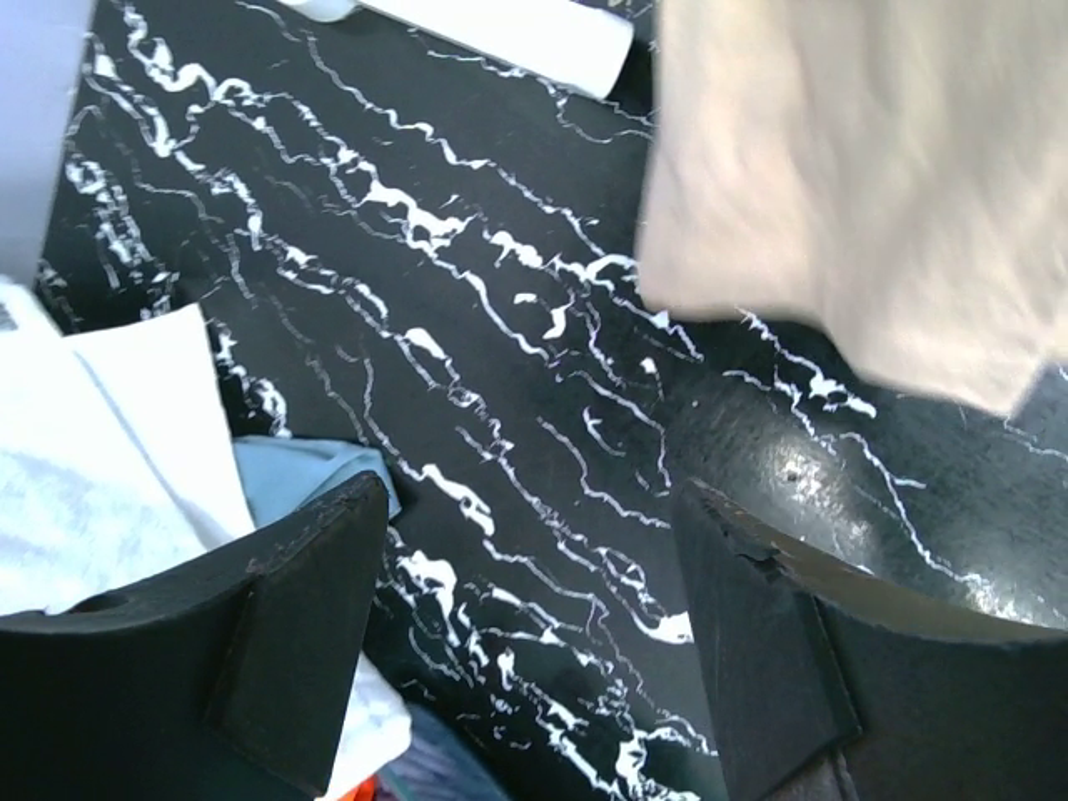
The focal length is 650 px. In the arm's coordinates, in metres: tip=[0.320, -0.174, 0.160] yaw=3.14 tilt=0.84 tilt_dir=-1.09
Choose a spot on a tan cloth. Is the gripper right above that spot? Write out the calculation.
Tan cloth: pixel (858, 166)
Going straight down, the gripper lands at: (692, 409)
Offset right in the picture ≈ 0.059 m
Offset up in the picture ≈ 0.094 m
Picture right, in the arm's axes = (cos(yaw), sin(yaw)) = (cos(3.14), sin(3.14)) = (-1.000, 0.002)
Picture up, in the arm's axes = (-sin(yaw), cos(yaw)) = (-0.002, -1.000)
Move = offset right × picture right + offset up × picture up = 0.059 × (-1.000, 0.002) + 0.094 × (-0.002, -1.000) = (-0.059, -0.094) m
Target = tip + move = (0.320, -0.174) + (-0.059, -0.094) = (0.261, -0.268) m
Length of the move = √((-0.059)² + (-0.094)²) = 0.111 m
Lined up (within 0.02 m)? 0.111 ≥ 0.02, so no
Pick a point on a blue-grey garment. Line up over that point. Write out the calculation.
Blue-grey garment: pixel (287, 474)
Going straight down, the gripper lands at: (692, 409)
Offset right in the picture ≈ -0.229 m
Offset up in the picture ≈ -0.053 m
Picture right, in the arm's axes = (cos(yaw), sin(yaw)) = (cos(3.14), sin(3.14)) = (-1.000, 0.002)
Picture up, in the arm's axes = (-sin(yaw), cos(yaw)) = (-0.002, -1.000)
Move = offset right × picture right + offset up × picture up = -0.229 × (-1.000, 0.002) + (-0.053) × (-0.002, -1.000) = (0.229, 0.053) m
Target = tip + move = (0.320, -0.174) + (0.229, 0.053) = (0.549, -0.121) m
Length of the move = √(0.229² + 0.053²) = 0.235 m
Already lined up (within 0.02 m)? 0.235 ≥ 0.02, so no
